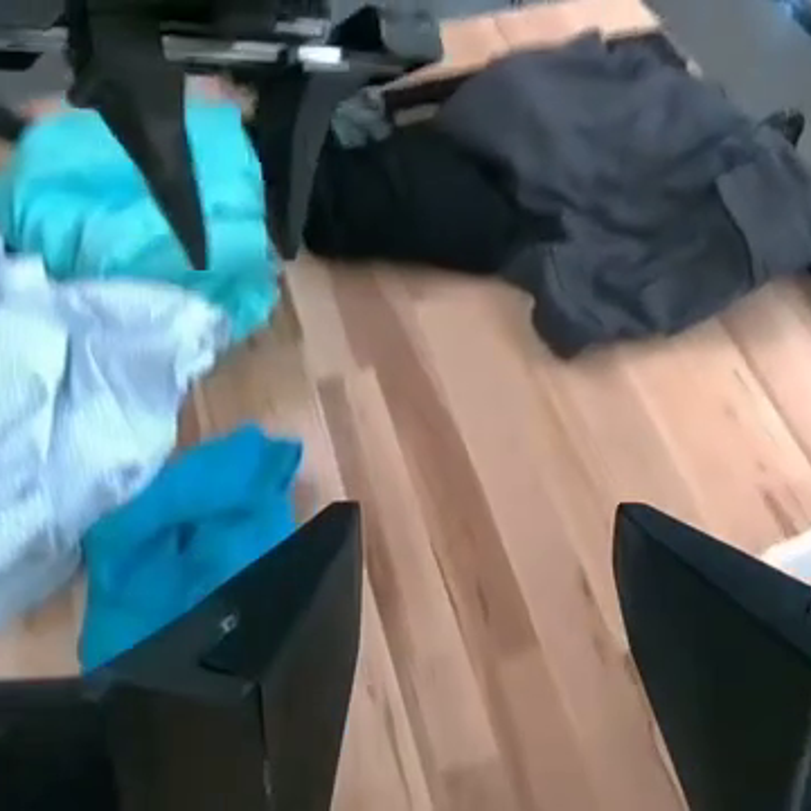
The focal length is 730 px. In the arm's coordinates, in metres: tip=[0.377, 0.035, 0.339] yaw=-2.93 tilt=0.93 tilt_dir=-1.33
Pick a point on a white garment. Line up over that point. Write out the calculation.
White garment: at (39, 370)
Spot straight below the gripper: (467, 784)
Error right in the image ≈ -0.262 m
Error up in the image ≈ 0.219 m
Image right, in the arm's axes = (cos(yaw), sin(yaw)) = (cos(-2.93), sin(-2.93)) = (-0.978, -0.210)
Image up, in the arm's axes = (-sin(yaw), cos(yaw)) = (0.210, -0.978)
Move = error right × image right + error up × image up = -0.262 × (-0.978, -0.210) + 0.219 × (0.210, -0.978) = (0.302, -0.159) m
Target = tip + move = (0.377, 0.035) + (0.302, -0.159) = (0.679, -0.124) m
Distance to move = √(0.302² + (-0.159)²) = 0.341 m
Lined up before moving (within 0.02 m)? 0.341 ≥ 0.02, so no
